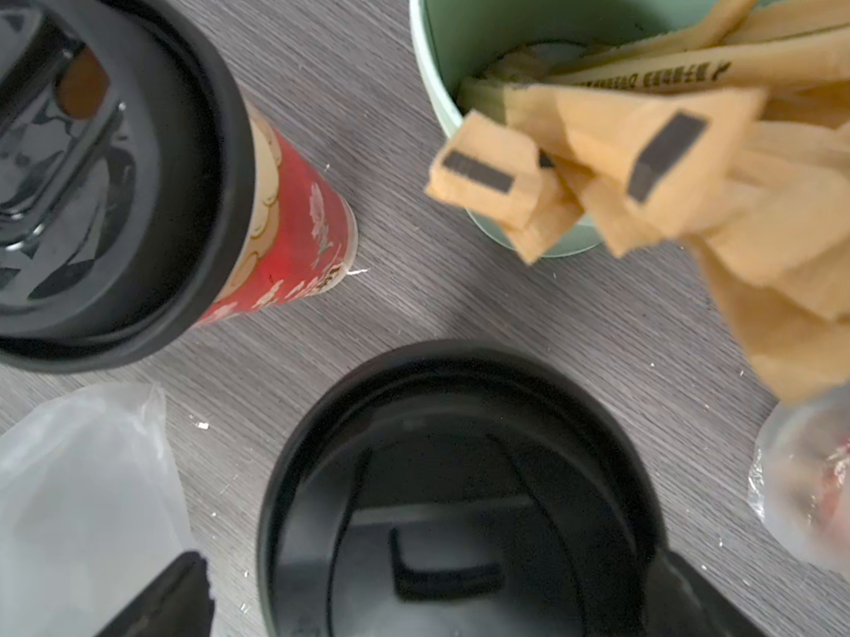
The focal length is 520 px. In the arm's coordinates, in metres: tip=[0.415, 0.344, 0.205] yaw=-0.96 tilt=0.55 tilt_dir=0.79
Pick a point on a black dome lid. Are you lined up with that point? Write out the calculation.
Black dome lid: at (457, 536)
Spot straight below the gripper: (440, 570)
Offset right in the picture ≈ 0.003 m
Offset up in the picture ≈ 0.005 m
Picture right, in the arm's axes = (cos(yaw), sin(yaw)) = (cos(-0.96), sin(-0.96)) = (0.574, -0.819)
Picture up, in the arm's axes = (-sin(yaw), cos(yaw)) = (0.819, 0.574)
Move = offset right × picture right + offset up × picture up = 0.003 × (0.574, -0.819) + 0.005 × (0.819, 0.574) = (0.006, 0.000) m
Target = tip + move = (0.415, 0.344) + (0.006, 0.000) = (0.421, 0.344) m
Distance to move = √(0.006² + 0.000²) = 0.006 m
Lined up (within 0.02 m)? 0.006 < 0.02, so yes
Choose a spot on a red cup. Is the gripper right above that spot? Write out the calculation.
Red cup: at (284, 233)
Spot straight below the gripper: (440, 570)
Offset right in the picture ≈ -0.054 m
Offset up in the picture ≈ 0.068 m
Picture right, in the arm's axes = (cos(yaw), sin(yaw)) = (cos(-0.96), sin(-0.96)) = (0.574, -0.819)
Picture up, in the arm's axes = (-sin(yaw), cos(yaw)) = (0.819, 0.574)
Move = offset right × picture right + offset up × picture up = -0.054 × (0.574, -0.819) + 0.068 × (0.819, 0.574) = (0.025, 0.083) m
Target = tip + move = (0.415, 0.344) + (0.025, 0.083) = (0.440, 0.427) m
Distance to move = √(0.025² + 0.083²) = 0.087 m
Lined up (within 0.02 m)? 0.087 ≥ 0.02, so no
